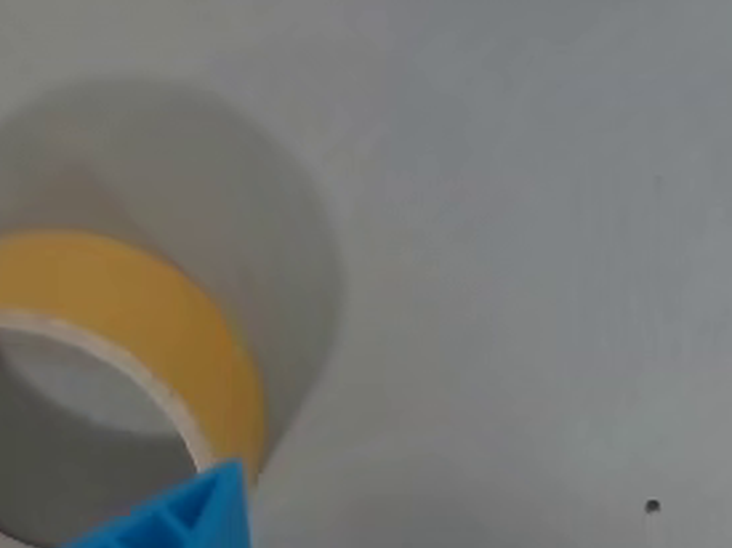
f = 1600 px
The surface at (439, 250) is 0.0 cm above the table.
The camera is 34.4 cm above the table.
